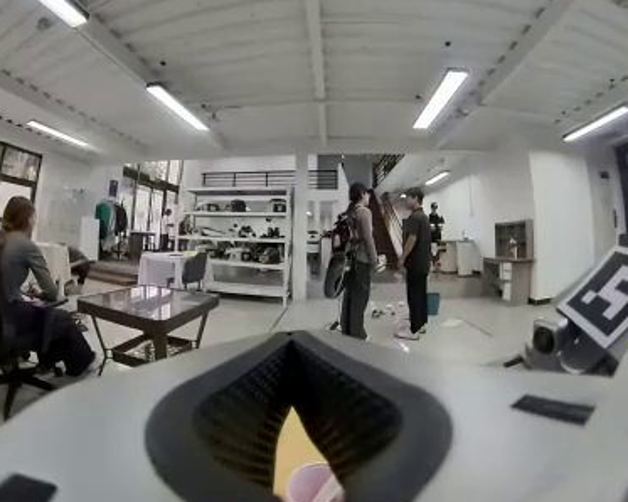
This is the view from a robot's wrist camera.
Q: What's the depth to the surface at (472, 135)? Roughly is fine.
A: about 3.6 m
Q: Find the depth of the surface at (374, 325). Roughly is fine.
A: about 2.9 m
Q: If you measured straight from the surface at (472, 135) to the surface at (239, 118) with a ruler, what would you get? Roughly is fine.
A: about 3.7 m
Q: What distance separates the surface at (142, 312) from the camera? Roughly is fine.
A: about 1.0 m
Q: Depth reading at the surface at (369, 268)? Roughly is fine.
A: about 2.3 m
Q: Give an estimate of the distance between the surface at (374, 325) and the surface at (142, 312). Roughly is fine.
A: about 2.4 m
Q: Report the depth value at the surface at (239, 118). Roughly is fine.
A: about 3.2 m
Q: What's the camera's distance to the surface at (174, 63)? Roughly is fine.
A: about 1.9 m
